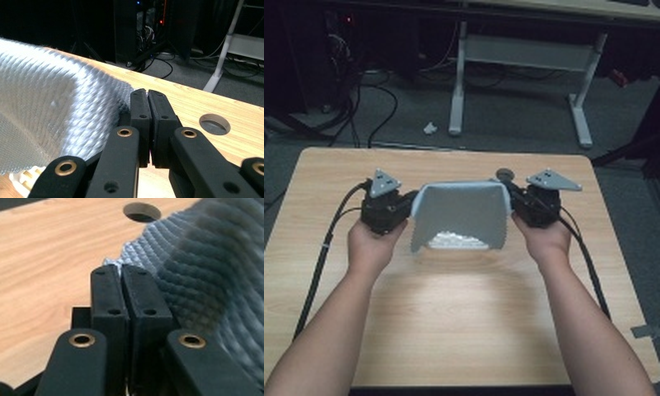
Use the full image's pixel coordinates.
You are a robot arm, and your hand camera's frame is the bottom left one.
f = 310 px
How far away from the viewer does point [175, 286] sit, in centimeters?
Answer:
11cm
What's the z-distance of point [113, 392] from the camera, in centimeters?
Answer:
8cm
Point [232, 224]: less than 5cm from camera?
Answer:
No
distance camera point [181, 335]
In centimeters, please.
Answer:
8cm
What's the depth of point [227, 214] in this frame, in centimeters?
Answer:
9cm
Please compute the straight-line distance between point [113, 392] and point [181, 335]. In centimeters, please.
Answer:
2cm
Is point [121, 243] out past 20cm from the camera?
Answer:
Yes
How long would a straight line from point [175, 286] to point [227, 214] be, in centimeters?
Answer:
3cm
